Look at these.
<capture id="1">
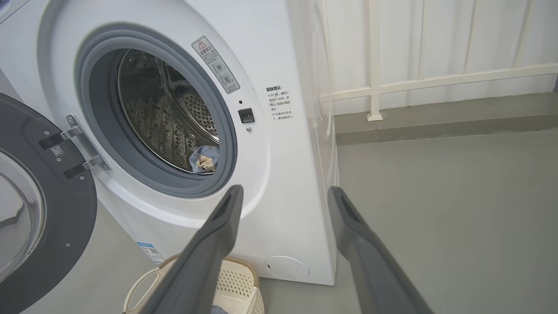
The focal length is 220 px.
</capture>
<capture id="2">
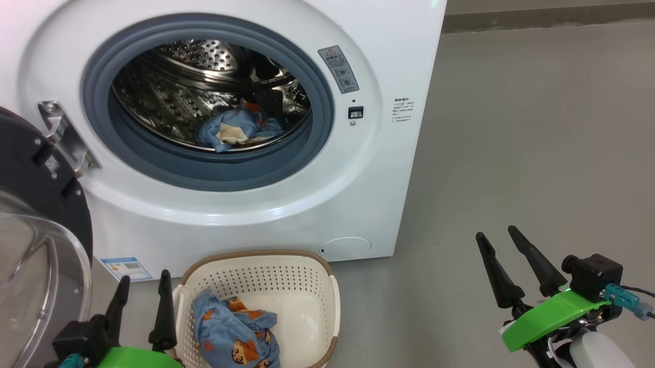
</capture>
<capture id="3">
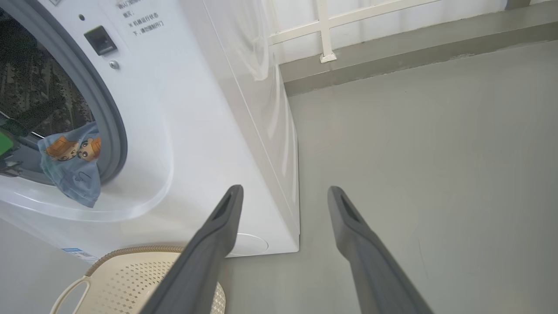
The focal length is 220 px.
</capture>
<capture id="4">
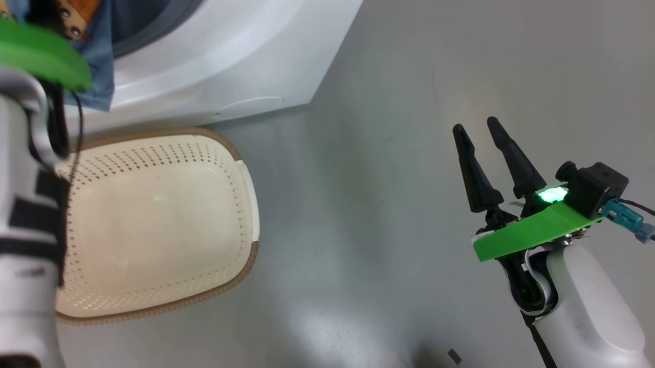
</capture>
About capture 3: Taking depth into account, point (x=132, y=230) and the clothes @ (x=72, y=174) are 14.8 cm apart.
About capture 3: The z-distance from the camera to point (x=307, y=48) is 88.3 cm.
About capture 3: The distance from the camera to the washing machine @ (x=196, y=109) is 21.2 cm.
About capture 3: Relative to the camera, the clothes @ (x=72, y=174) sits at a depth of 31.5 cm.
